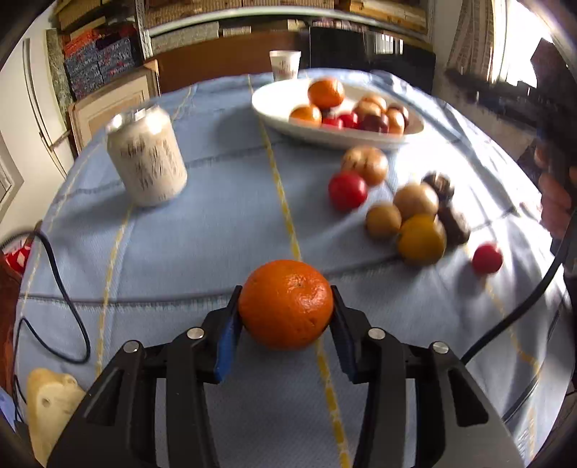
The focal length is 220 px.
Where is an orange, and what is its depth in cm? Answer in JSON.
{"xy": [285, 301], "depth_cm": 8.5}
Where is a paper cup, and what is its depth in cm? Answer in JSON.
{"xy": [283, 61], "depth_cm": 37.4}
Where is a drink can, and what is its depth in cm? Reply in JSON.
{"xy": [141, 140], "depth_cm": 13.5}
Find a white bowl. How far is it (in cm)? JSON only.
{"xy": [275, 99], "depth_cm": 30.4}
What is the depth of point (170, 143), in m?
0.161
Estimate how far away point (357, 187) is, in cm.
16.3
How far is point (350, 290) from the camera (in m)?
0.139
